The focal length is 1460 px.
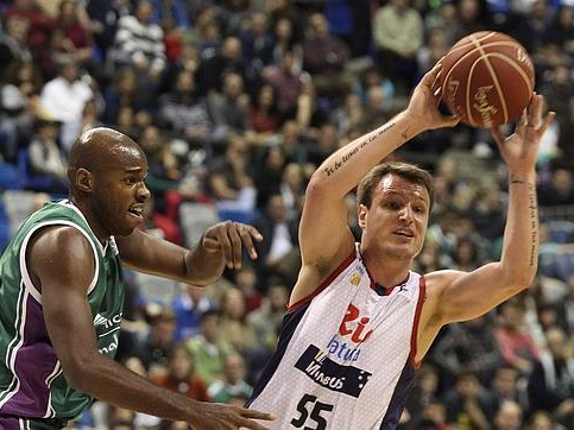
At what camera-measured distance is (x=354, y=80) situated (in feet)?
61.5

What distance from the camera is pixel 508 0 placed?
21.5 m

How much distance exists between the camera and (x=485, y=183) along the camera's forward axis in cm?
1743

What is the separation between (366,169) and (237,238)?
705mm

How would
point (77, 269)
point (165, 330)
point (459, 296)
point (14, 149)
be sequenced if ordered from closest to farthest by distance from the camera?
point (77, 269)
point (459, 296)
point (165, 330)
point (14, 149)

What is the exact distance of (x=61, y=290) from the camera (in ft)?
16.9

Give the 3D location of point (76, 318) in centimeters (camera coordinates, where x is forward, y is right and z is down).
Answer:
(509, -74, 36)

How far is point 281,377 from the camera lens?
6087 mm

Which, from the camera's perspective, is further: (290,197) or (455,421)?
(290,197)

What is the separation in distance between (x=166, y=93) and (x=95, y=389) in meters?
12.0

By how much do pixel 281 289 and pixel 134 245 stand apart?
7861 mm

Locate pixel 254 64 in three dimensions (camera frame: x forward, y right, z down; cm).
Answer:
(1818, -40, -187)

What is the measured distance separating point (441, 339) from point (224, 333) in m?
2.29

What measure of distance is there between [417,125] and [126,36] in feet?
37.7

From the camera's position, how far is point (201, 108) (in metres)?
16.7

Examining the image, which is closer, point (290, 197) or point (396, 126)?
point (396, 126)

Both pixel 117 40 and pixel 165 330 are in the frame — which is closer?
pixel 165 330

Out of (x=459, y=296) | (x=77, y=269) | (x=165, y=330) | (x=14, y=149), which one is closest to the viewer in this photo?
(x=77, y=269)

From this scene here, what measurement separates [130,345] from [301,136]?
512 cm

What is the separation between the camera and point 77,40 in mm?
16811

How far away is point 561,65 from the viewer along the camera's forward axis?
20.0m

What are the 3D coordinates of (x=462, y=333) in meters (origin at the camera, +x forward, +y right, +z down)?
(14.45, 1.74, 1.17)

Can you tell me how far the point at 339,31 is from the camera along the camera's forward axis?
806 inches
